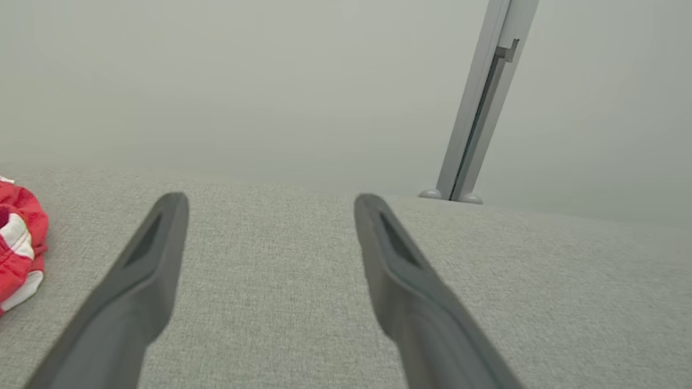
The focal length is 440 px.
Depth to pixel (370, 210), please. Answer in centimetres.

Approx. 10.1 cm.

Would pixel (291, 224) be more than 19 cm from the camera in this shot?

Yep.

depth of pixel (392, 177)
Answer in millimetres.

Approx. 775 mm.

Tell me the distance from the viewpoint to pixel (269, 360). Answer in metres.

Approx. 0.242 m.

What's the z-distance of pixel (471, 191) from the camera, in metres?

Approx. 0.798 m.

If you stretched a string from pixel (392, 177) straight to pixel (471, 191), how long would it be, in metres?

Approx. 0.141 m.

